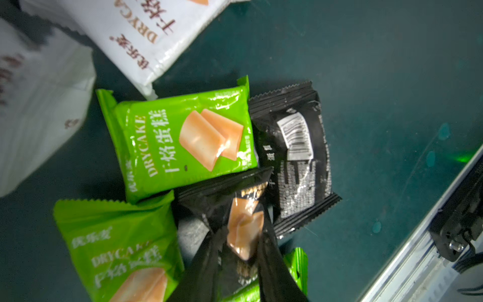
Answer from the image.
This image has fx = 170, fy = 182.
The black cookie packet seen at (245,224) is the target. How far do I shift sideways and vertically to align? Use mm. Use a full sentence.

Before approaching the black cookie packet seen at (245,224), the arm must first move 3mm to the right and 17mm up.

